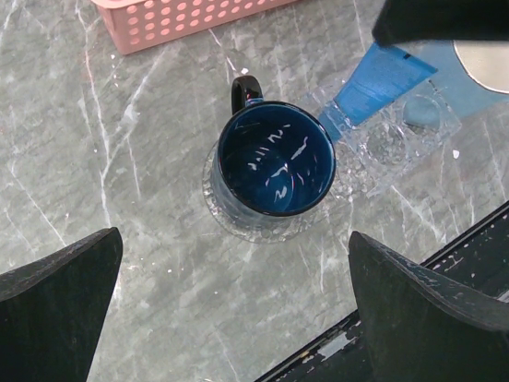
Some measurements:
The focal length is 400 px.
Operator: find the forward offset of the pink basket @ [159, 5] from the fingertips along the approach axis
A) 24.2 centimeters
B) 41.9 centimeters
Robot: A
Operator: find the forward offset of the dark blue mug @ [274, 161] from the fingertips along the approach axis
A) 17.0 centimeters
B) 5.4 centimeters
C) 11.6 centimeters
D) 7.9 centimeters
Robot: A
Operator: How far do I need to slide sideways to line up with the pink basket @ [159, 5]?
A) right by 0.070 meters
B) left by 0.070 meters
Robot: B
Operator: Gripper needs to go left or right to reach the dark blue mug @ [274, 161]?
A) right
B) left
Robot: A
